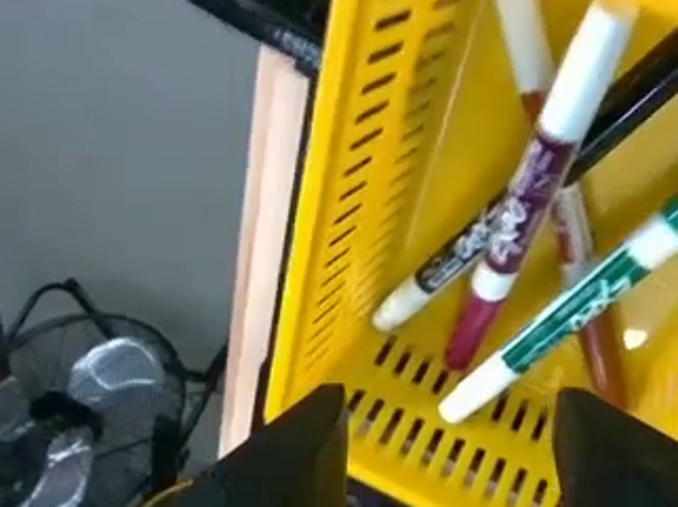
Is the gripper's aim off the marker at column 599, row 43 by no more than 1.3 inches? no
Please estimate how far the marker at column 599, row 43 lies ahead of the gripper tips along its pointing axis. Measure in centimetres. 4.4 centimetres
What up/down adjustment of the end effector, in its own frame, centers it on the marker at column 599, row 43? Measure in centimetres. up 5.8 centimetres
